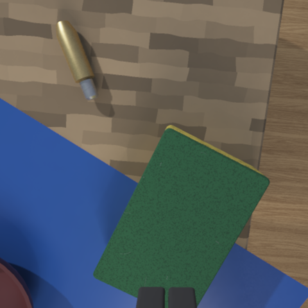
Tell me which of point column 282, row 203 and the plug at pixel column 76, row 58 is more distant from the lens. Out of point column 282, row 203 and the plug at pixel column 76, row 58, the one further from the camera is point column 282, row 203.
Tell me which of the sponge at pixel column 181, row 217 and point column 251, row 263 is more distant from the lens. Out of the sponge at pixel column 181, row 217 and point column 251, row 263, the one further from the camera is point column 251, row 263.
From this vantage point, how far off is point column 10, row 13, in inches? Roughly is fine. From the viewpoint of this photo, point column 10, row 13 is 8 in away.
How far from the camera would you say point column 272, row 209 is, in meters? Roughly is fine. The camera sees point column 272, row 209 at a depth of 1.06 m.
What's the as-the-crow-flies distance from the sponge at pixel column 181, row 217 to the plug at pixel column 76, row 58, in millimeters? The distance of the sponge at pixel column 181, row 217 from the plug at pixel column 76, row 58 is about 122 mm.
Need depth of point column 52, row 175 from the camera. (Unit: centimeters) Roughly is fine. The estimated depth of point column 52, row 175 from the camera is 21 cm.
